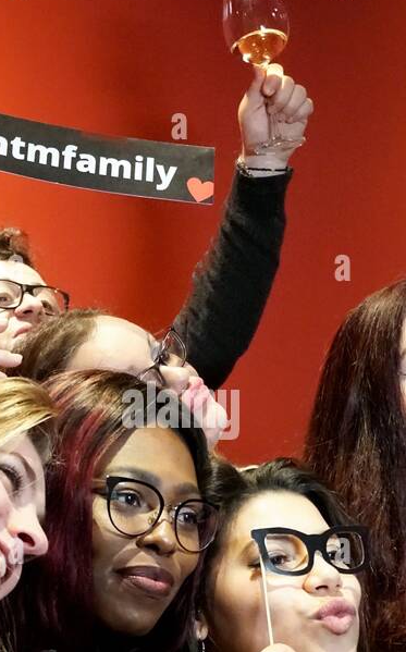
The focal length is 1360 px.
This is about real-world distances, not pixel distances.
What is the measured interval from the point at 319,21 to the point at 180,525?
6.57ft

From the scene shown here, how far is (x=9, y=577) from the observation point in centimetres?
159

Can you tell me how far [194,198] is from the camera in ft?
7.81

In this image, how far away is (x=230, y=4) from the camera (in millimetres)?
2469

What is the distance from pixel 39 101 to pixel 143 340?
1.07 m

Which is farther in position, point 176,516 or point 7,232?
point 7,232

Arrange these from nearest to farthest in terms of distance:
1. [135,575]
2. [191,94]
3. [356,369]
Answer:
[135,575], [356,369], [191,94]

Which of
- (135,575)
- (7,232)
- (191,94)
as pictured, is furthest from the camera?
(191,94)

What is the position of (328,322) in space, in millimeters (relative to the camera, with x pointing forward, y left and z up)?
(3351, -305, 6)

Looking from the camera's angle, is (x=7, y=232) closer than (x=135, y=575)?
No

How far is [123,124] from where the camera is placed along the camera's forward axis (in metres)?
3.29

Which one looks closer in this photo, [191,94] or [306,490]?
[306,490]

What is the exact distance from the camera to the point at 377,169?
3.45 metres

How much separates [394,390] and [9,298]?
0.84 metres

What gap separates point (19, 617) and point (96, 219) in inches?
62.9

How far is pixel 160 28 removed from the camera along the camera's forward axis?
3.35 metres

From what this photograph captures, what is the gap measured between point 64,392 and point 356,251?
1.67 m

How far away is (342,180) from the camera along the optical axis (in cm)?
343

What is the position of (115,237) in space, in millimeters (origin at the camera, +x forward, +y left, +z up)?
(3242, 205, 205)

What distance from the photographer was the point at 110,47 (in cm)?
330

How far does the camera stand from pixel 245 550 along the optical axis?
5.92ft

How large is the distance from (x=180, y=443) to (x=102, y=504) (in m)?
0.15

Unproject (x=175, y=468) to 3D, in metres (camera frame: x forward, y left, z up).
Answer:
(1.80, 0.04, -0.19)
